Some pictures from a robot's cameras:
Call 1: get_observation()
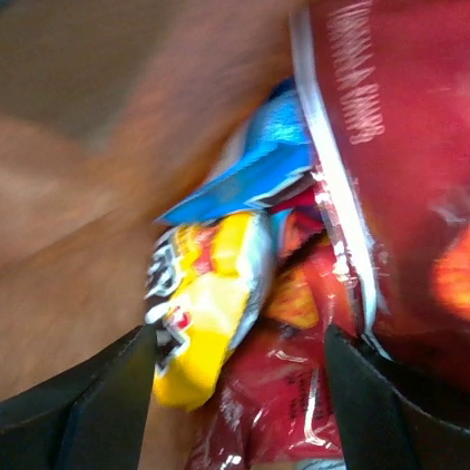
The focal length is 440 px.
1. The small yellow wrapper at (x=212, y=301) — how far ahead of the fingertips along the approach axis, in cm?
The small yellow wrapper at (x=212, y=301) is 1.1 cm ahead.
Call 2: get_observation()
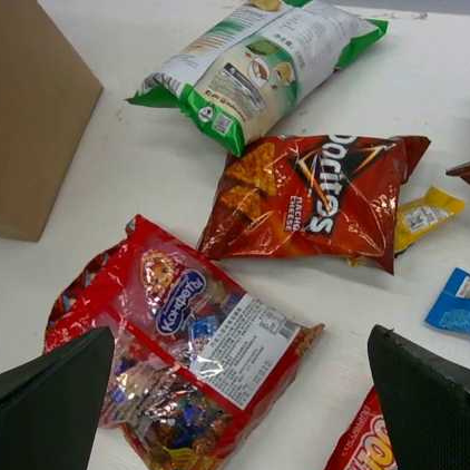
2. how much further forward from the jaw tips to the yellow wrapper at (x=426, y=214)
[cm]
22.5 cm in the pointing direction.
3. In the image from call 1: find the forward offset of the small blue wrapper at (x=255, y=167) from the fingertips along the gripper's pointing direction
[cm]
Looks like 3.1 cm.
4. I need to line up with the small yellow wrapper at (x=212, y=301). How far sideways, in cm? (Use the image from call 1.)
Something like 0.9 cm left.
